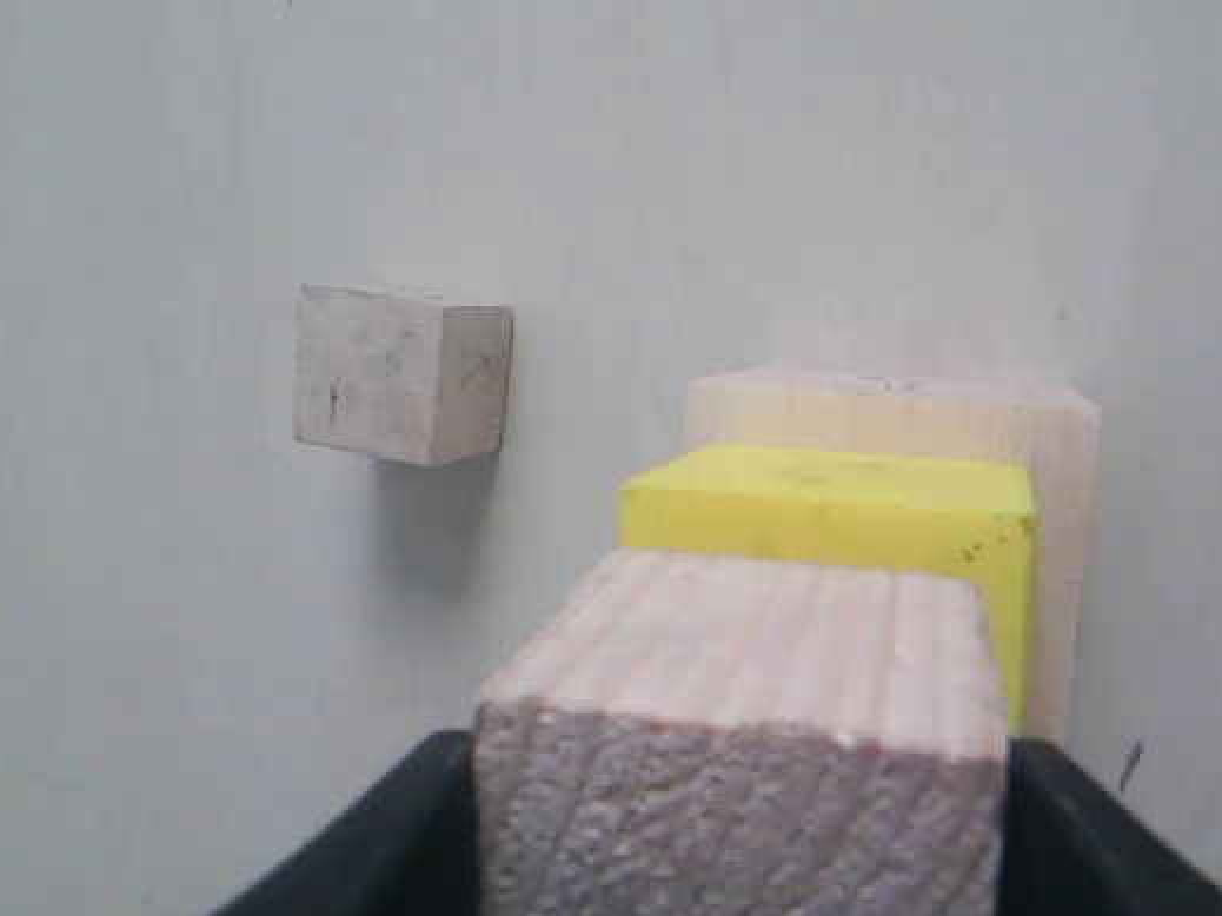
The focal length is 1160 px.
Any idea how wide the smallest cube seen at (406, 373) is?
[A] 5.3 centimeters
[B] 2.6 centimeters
[A]
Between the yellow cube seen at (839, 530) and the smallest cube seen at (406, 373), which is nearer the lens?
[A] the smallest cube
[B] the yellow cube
[B]
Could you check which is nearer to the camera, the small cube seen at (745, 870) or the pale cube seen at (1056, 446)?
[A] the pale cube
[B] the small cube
[B]
